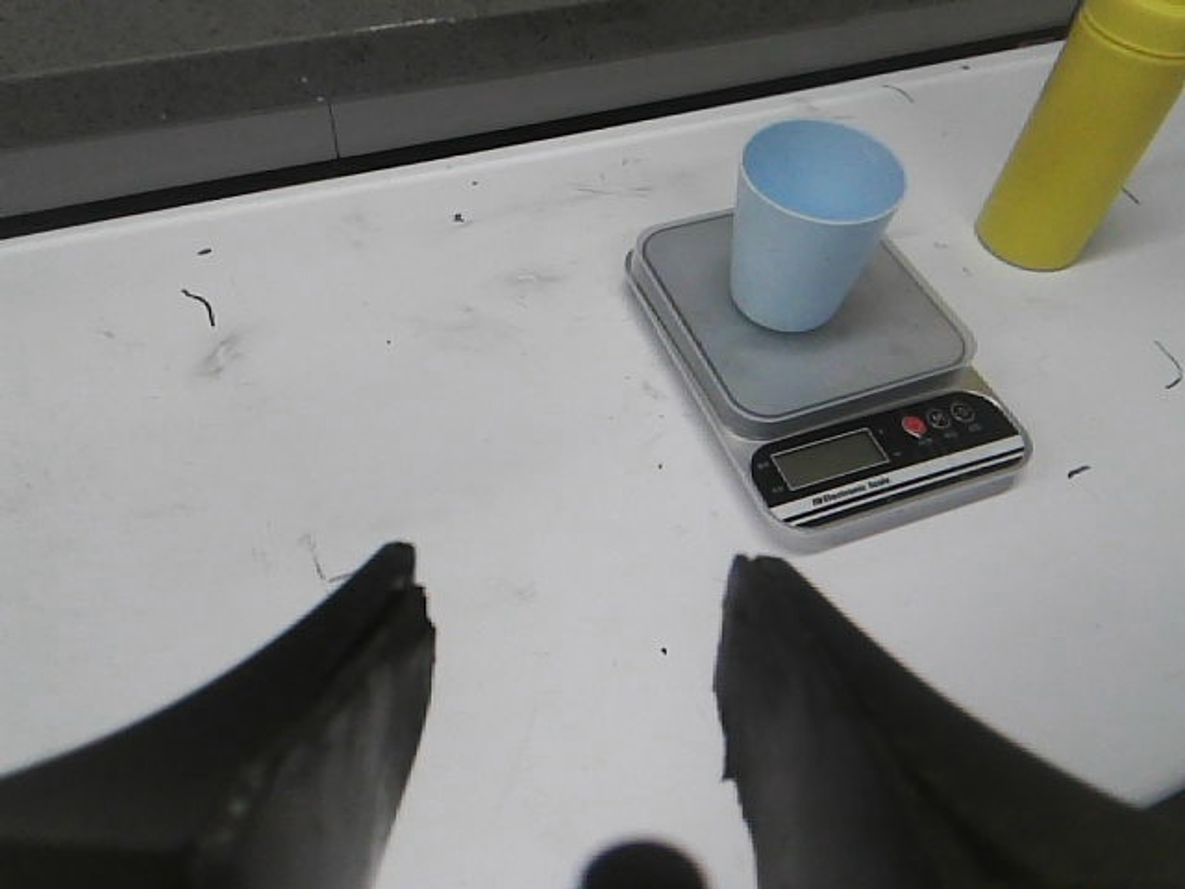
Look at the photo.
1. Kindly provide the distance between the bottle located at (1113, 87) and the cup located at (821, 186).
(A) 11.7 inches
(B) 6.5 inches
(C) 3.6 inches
(B)
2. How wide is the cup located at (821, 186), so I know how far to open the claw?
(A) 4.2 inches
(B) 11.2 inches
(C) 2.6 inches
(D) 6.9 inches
(C)
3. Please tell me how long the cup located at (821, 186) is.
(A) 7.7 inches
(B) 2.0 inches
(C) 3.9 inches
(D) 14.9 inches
(C)
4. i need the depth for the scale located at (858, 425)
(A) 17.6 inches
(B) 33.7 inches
(A)
